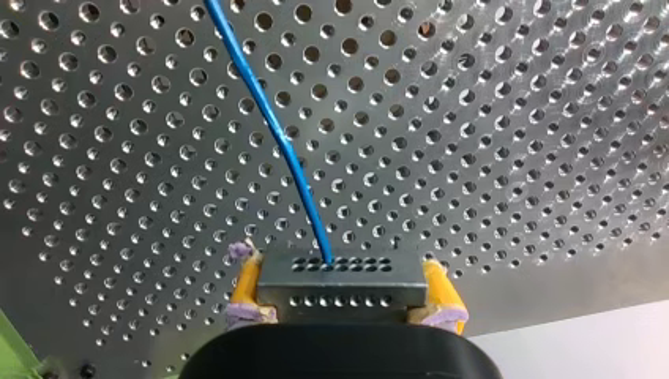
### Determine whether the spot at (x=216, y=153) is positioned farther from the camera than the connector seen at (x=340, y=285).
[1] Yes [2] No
1

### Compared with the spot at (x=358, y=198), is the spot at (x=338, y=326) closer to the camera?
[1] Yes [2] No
1

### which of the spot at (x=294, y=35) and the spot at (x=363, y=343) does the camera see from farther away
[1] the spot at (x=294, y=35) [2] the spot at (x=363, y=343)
1

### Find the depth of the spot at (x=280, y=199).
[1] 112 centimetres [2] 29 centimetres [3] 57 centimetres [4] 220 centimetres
2

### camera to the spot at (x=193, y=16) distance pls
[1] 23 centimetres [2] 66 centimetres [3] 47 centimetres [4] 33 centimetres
1

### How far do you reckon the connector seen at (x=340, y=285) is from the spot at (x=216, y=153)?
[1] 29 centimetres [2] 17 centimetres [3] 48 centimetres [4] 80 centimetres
2

